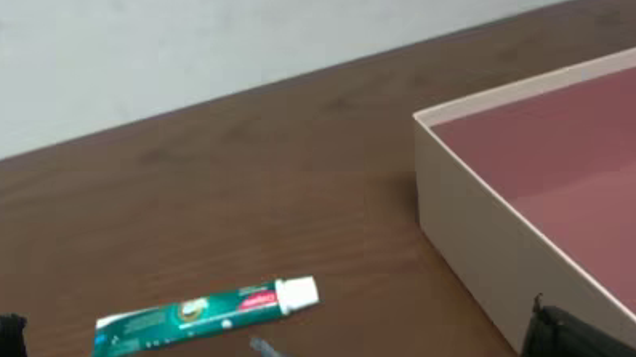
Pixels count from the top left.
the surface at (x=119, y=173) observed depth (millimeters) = 497
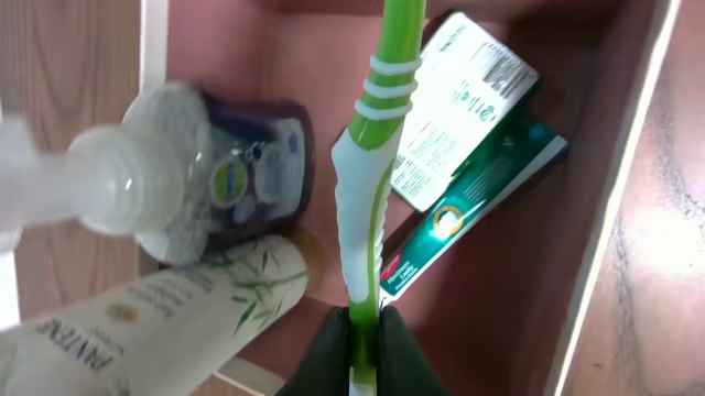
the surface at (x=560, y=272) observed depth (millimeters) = 145
